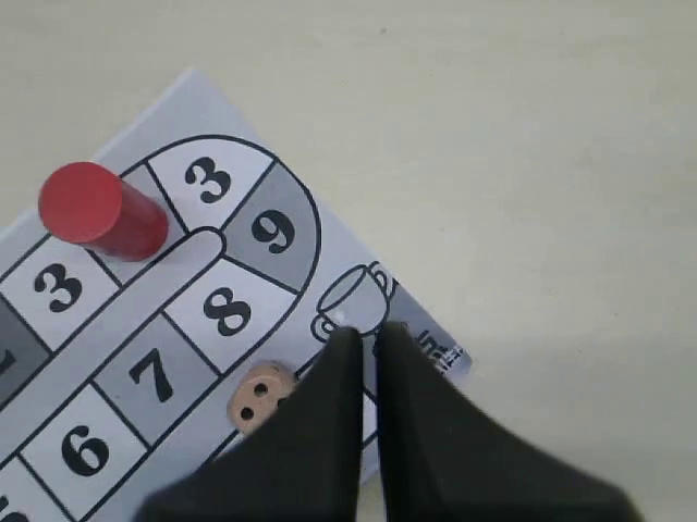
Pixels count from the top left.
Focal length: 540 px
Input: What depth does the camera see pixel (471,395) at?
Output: ~25.8 cm
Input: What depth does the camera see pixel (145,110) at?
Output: ~28.0 cm
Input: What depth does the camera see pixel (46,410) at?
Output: ~26.0 cm
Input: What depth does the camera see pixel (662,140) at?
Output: ~27.6 cm
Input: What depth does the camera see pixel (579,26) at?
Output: ~28.5 cm
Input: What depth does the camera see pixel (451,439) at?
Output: ~7.0 cm
